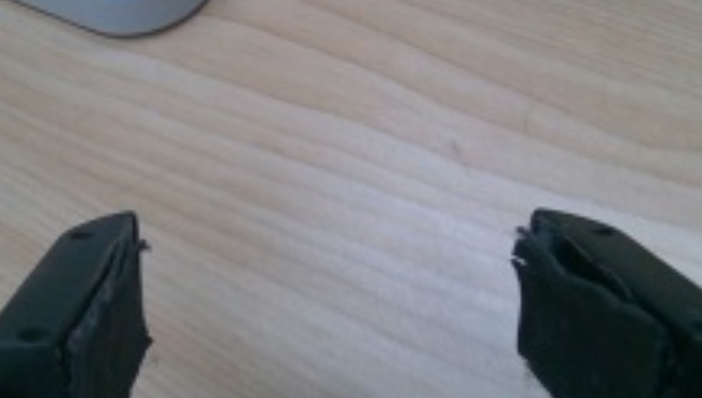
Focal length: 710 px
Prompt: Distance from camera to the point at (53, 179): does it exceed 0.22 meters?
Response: No.

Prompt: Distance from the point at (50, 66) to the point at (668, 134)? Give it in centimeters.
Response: Around 15.1 centimeters.

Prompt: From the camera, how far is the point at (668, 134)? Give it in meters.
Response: Around 0.167 meters.

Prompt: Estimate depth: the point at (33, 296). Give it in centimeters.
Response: Around 7.2 centimeters.

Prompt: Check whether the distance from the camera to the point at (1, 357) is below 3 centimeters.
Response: No.

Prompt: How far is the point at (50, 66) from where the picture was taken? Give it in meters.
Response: Around 0.176 meters.

